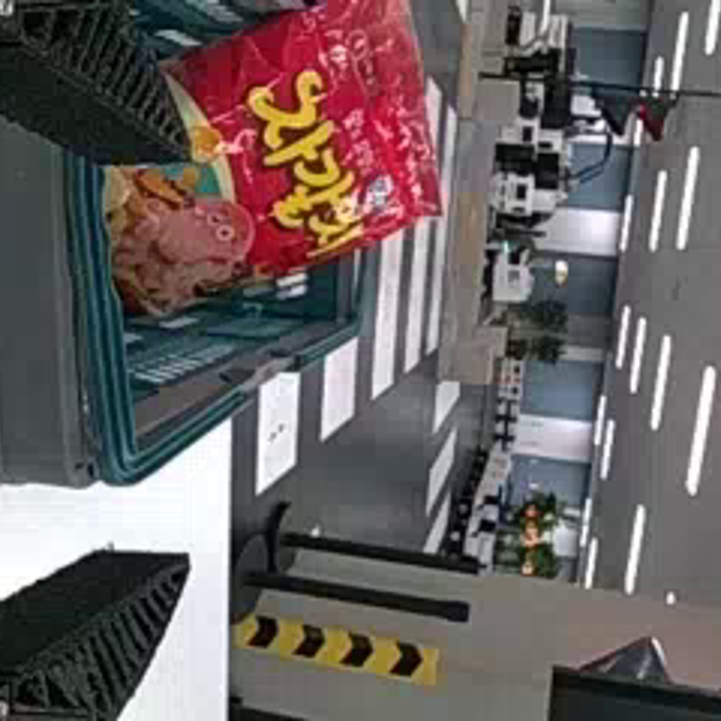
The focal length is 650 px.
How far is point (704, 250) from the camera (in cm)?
710.3
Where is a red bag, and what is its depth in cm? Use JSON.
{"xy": [310, 181], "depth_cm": 38.3}
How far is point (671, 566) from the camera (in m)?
6.759
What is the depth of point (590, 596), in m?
2.992
